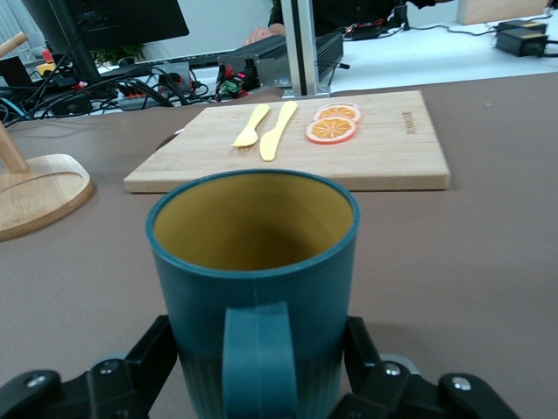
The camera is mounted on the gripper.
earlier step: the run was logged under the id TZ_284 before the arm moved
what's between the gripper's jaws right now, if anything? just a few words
a blue mug
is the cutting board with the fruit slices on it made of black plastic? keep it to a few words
no, it's light-coloured wood
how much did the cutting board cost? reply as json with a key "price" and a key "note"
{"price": null, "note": "can't tell the price from the photo"}
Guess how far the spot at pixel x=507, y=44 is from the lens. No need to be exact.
Around 0.65 meters.
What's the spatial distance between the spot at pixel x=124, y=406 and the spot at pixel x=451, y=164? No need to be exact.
It's about 0.33 meters.
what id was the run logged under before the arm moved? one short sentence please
the run was logged under TZ_284.
